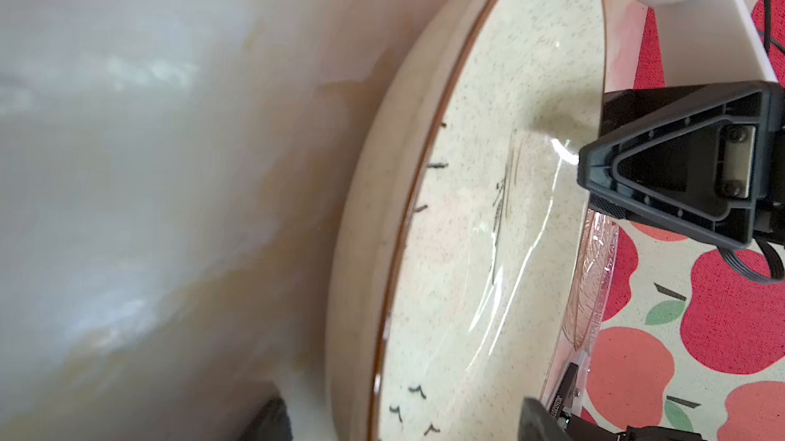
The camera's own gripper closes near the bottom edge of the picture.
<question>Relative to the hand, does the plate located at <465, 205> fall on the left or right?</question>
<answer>right</answer>
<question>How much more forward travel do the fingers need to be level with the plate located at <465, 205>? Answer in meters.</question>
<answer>0.070 m</answer>
